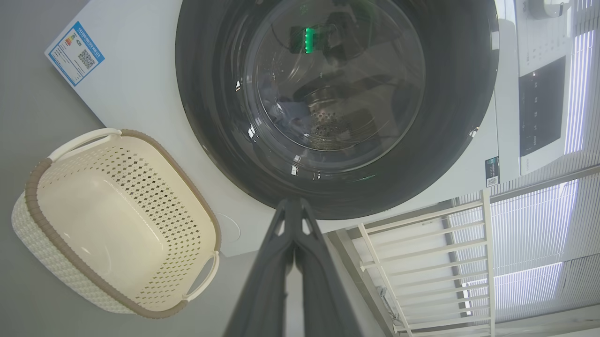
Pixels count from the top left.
> How far away does pixel column 160, row 73 sit from the point where this was shot, in m?
Depth: 0.39 m.
> Is pixel column 436, row 227 further back in the scene than pixel column 558, row 113? True or false?
true
> Find the depth of pixel column 70, row 49. Use m.
Roughly 0.38 m from the viewpoint.
> How far does the camera sit from pixel column 423, row 285, in m?
Its depth is about 2.16 m.
> How far into the scene is pixel column 332, row 241, counting from the camera, in m?
That's 1.66 m.
> What is the depth value of pixel column 360, row 251, in m?
Maybe 2.03 m.
> What's the length of the vector from pixel column 558, row 113 to pixel column 160, row 73, in m?
The distance is about 0.70 m.
> I need the actual distance from pixel column 332, row 241 to pixel column 360, row 251, not the on-screen one. Use m.
My estimate is 0.50 m.
